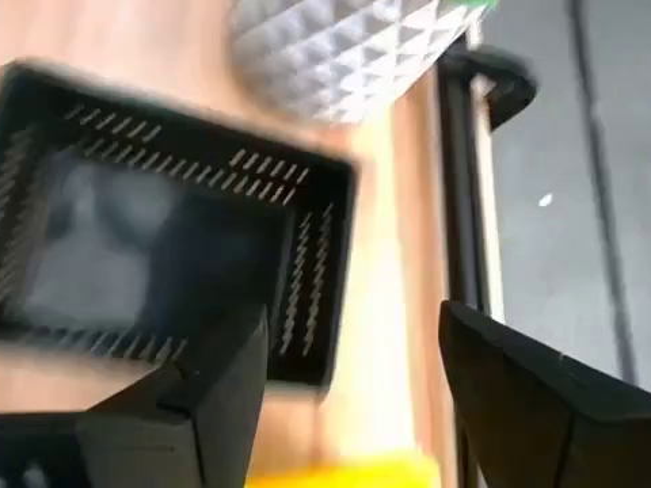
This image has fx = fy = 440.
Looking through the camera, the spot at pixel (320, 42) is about 22.6 cm away.
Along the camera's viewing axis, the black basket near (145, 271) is 22.7 cm out.
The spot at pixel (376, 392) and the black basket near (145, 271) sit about 14.8 cm from each other.
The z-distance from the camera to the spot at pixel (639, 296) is 170.3 cm.
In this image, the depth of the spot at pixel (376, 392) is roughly 26.0 cm.
